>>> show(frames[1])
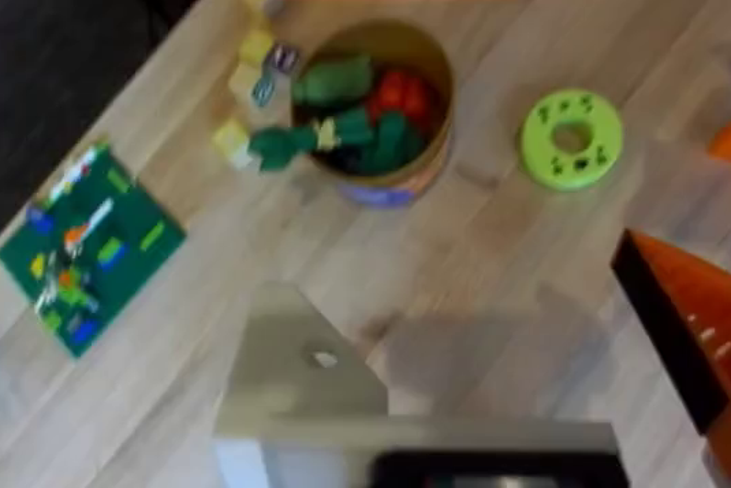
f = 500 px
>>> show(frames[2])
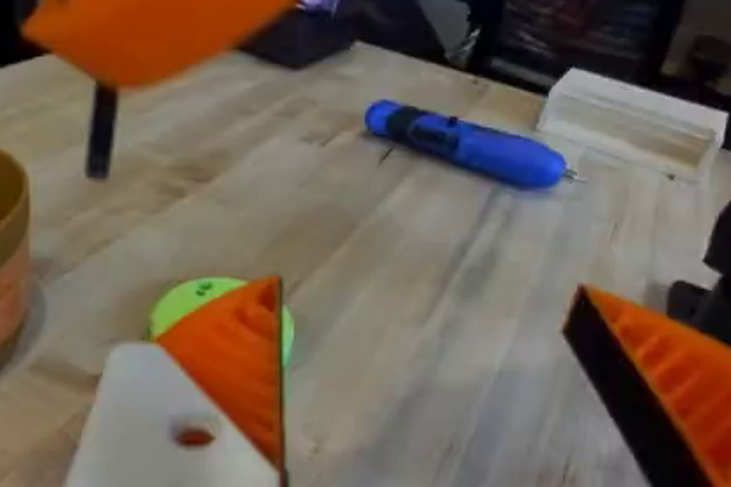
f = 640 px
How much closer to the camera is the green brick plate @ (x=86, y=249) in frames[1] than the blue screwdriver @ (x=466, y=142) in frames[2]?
13.1 cm
